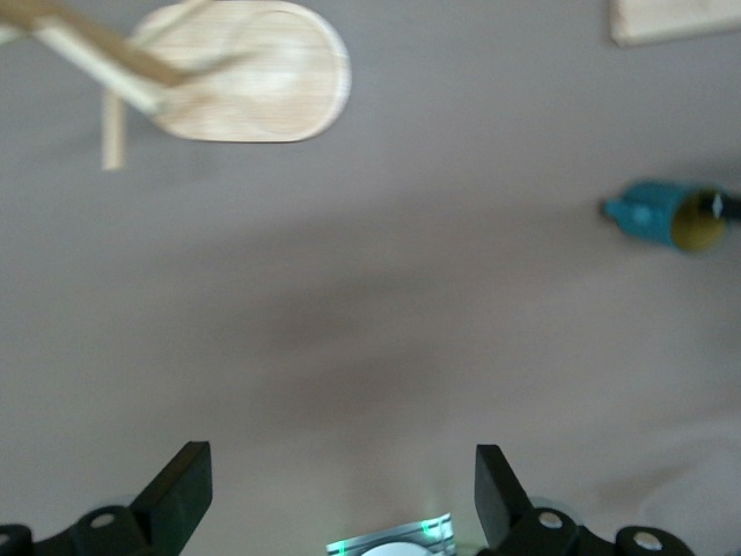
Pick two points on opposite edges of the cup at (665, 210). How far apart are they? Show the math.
Real size ~ 7.5 cm
Endpoints: (663, 243), (668, 181)
Apparent size = sqrt((668 - 663)**2 + (243 - 181)**2) = 62 px
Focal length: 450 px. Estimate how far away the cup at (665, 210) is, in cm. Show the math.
Depth = focal length * real size / apparent size = 450 * 7.5 / 62 = 54.4 cm
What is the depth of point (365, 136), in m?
0.501
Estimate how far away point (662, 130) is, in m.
0.550
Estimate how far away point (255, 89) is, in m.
0.460
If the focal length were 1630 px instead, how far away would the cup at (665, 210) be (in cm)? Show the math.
Depth = focal length * real size / apparent size = 1630 * 7.5 / 62 = 197.2 cm
